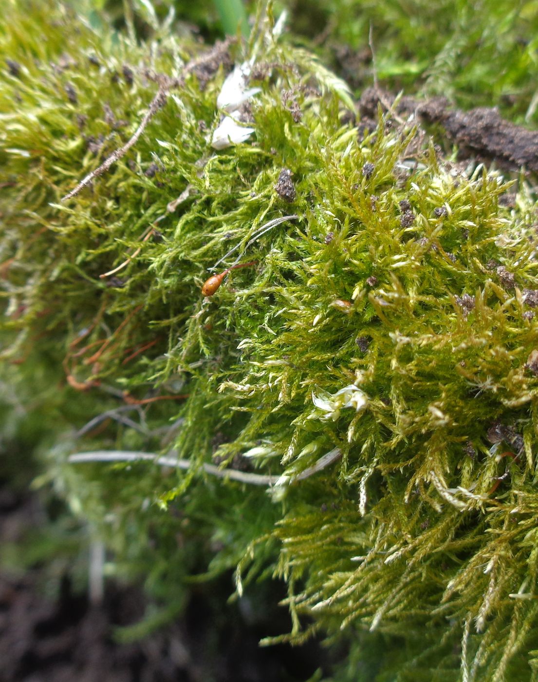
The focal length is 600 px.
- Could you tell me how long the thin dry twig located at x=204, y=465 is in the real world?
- Roughly 3.0 cm
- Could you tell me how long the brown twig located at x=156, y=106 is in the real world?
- Roughly 2.4 cm
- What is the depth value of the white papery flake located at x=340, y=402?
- Roughly 5.2 cm
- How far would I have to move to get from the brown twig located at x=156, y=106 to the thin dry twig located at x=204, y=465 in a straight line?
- Roughly 3.9 cm
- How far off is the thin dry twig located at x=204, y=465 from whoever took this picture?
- Roughly 6.8 cm
